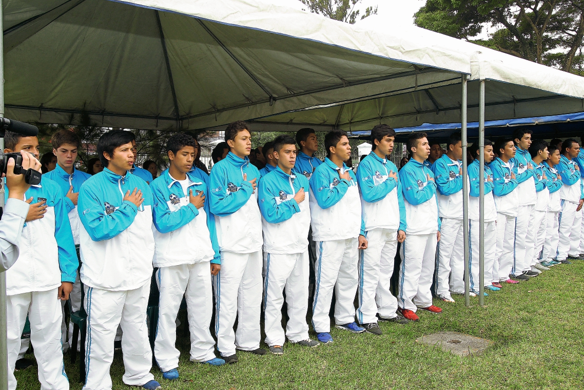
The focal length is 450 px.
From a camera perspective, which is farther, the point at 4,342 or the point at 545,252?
the point at 545,252

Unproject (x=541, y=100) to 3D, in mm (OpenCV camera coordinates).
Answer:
(3844, -1449, 6937)

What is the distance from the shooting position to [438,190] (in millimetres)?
5294

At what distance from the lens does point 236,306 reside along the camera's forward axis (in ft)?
12.3

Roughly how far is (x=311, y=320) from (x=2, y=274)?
300 cm

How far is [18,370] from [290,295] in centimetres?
222

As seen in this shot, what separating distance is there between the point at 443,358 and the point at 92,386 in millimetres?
2601

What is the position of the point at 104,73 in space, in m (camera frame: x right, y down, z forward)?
(-2.40, -1.55, 5.66)

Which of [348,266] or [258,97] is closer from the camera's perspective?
[348,266]

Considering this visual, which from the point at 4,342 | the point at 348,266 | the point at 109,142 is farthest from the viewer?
the point at 348,266

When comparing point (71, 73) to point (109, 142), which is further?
point (71, 73)

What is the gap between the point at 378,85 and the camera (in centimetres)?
492

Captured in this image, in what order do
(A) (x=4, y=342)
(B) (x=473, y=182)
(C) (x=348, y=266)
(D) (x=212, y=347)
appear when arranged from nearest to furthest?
(A) (x=4, y=342) < (D) (x=212, y=347) < (C) (x=348, y=266) < (B) (x=473, y=182)

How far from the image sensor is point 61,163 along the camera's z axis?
3.96 metres

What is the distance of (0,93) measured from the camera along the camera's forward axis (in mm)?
2107

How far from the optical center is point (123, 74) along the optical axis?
5783mm

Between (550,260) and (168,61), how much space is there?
6.42 meters

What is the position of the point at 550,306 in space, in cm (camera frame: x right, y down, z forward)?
(282, 121, 490)

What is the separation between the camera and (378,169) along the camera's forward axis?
442cm

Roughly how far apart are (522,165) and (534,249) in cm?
134

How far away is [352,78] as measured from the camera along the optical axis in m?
5.01

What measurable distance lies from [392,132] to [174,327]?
2756 mm

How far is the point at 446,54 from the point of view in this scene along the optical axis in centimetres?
410
